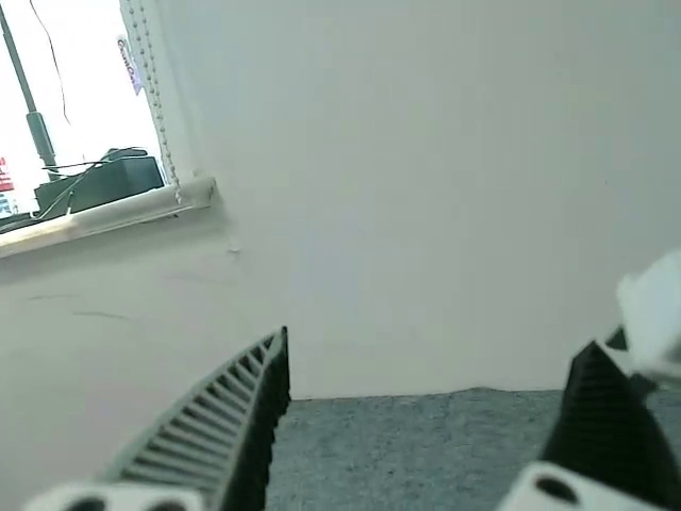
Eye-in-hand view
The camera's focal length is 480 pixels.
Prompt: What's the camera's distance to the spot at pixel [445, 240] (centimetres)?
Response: 46.1

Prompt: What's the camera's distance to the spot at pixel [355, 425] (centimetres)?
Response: 47.3

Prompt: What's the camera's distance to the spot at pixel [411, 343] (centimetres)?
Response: 49.6

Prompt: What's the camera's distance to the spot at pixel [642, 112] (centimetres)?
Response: 38.2

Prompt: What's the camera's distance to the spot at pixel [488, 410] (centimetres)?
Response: 44.0

